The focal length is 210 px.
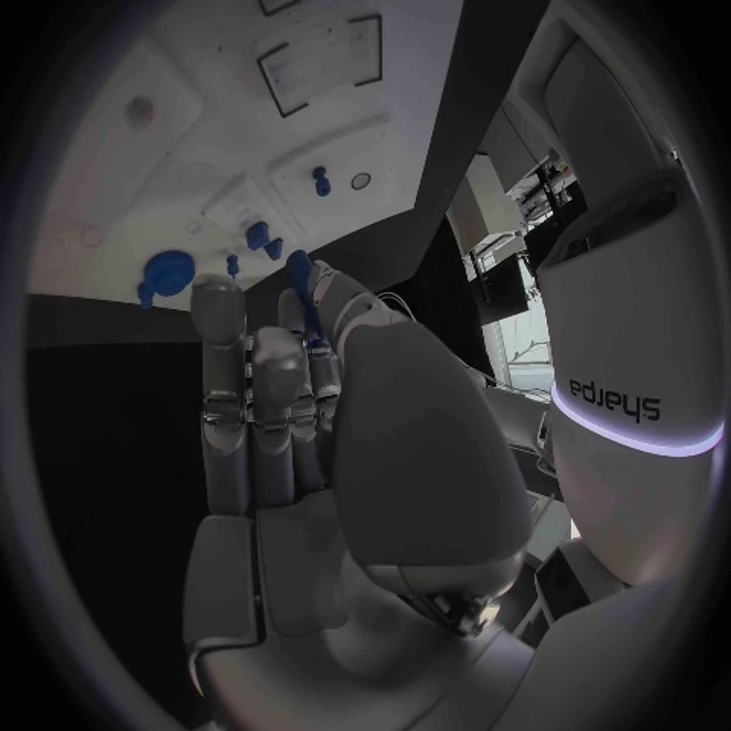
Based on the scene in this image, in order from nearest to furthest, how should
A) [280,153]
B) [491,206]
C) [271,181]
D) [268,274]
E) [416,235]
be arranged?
[280,153] < [271,181] < [268,274] < [416,235] < [491,206]

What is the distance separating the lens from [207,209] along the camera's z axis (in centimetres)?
13.3

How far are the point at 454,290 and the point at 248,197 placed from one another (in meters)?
1.459

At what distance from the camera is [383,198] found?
0.764 ft

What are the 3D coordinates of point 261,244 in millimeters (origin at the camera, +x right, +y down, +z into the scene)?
(-104, -101, 187)

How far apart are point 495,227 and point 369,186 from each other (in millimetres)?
1437

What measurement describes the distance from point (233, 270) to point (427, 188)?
269 millimetres

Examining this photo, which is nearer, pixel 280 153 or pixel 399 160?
pixel 280 153

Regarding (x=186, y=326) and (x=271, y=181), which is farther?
(x=186, y=326)

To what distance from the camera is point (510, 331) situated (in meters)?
3.047

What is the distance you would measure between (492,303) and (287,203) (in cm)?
165.0

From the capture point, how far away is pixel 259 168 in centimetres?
12.6

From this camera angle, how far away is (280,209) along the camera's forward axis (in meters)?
0.180

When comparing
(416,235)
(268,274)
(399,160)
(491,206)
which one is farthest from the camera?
(491,206)

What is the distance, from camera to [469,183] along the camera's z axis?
3.420ft

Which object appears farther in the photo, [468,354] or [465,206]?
[468,354]

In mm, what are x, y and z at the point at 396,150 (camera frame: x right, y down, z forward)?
(36, -173, 162)

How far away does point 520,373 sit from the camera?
10.592 feet

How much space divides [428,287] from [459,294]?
9.68 inches

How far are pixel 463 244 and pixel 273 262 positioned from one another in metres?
1.482

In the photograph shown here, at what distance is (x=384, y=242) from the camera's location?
0.368 m

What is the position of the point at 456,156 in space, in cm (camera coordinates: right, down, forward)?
(12.0, -20.9, 19.0)

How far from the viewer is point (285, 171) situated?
0.459ft
